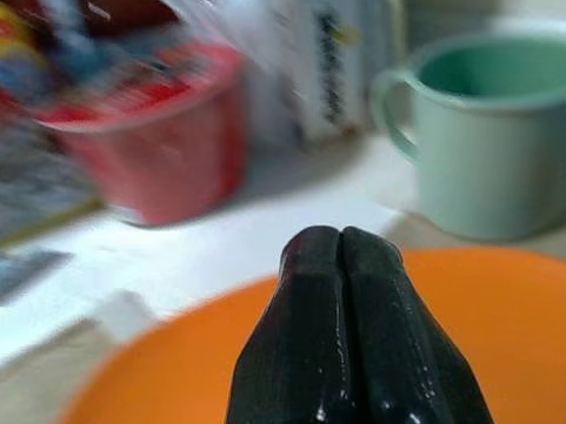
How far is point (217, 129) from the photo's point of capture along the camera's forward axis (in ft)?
0.979

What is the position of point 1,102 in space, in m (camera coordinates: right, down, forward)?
(-0.172, -0.067, 0.296)

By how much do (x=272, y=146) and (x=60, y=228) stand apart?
6.37 inches

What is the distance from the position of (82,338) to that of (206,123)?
138 millimetres

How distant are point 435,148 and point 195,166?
14.6 cm

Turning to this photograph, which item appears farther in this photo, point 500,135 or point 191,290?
point 191,290

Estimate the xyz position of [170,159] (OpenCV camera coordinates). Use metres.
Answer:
(-0.067, -0.031, 0.287)

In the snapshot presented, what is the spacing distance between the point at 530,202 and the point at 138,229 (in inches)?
9.32

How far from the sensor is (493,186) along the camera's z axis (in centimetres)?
22.2

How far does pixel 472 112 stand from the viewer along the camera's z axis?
0.202 meters

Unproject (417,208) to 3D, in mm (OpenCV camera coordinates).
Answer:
(79, -2, 281)

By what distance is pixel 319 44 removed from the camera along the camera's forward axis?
0.996 ft

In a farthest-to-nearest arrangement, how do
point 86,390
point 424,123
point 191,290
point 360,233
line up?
point 191,290 → point 424,123 → point 86,390 → point 360,233

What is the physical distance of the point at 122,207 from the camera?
31.4 cm

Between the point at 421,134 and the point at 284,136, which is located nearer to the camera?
the point at 421,134

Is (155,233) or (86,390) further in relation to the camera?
(155,233)

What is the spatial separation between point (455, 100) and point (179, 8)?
0.631ft

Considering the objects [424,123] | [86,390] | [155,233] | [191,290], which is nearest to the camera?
[86,390]

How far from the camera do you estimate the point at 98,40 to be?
353mm

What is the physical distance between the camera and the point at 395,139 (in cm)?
29.5

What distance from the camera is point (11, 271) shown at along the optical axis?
298mm

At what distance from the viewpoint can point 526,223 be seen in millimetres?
234

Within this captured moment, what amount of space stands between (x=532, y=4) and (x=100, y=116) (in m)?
0.353
